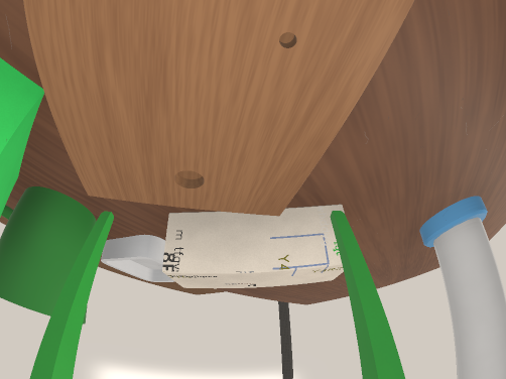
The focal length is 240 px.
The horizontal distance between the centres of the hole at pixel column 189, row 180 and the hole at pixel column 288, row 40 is 7.9 centimeters.
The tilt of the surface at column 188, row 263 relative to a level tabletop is 90°.
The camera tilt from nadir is 56°.
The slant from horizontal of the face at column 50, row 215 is 83°.
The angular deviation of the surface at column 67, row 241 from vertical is 6°.
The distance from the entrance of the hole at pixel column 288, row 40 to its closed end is 0.4 centimeters.
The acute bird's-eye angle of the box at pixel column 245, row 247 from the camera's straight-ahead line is 89°.
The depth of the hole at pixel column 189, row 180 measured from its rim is 0.6 centimeters.
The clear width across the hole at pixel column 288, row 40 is 0.5 centimeters.
